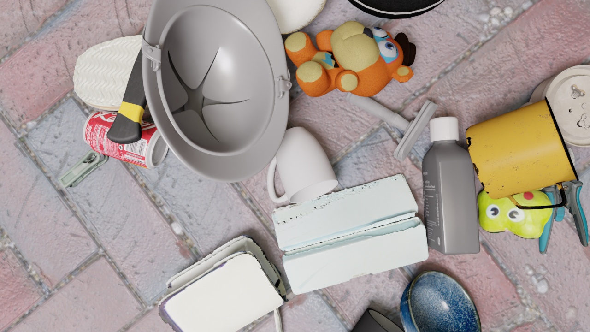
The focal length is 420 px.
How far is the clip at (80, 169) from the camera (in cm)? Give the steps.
Edge pixels: (62, 186), (103, 154)
Real span ≈ 7.7 cm
Apparent span = sqrt((103 - 62)^2 + (186 - 154)^2) = 52 px
Depth = focal length * real span / apparent span = 420 * 7.7 / 52 = 62.2 cm
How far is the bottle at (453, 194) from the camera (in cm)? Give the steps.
Edge pixels: (446, 116), (453, 254)
Real span ≈ 18.2 cm
Apparent span = sqrt((453 - 446)^2 + (254 - 116)^2) = 138 px
Depth = focal length * real span / apparent span = 420 * 18.2 / 138 = 55.4 cm
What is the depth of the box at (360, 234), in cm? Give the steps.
Edge pixels: (282, 259), (421, 221)
Real span ≈ 20.2 cm
Apparent span = sqrt((421 - 282)^2 + (259 - 221)^2) = 144 px
Depth = focal length * real span / apparent span = 420 * 20.2 / 144 = 58.9 cm
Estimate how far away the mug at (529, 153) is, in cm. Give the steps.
Edge pixels: (510, 111), (546, 208)
Real span ≈ 12.2 cm
Apparent span = sqrt((546 - 510)^2 + (208 - 111)^2) = 103 px
Depth = focal length * real span / apparent span = 420 * 12.2 / 103 = 49.7 cm
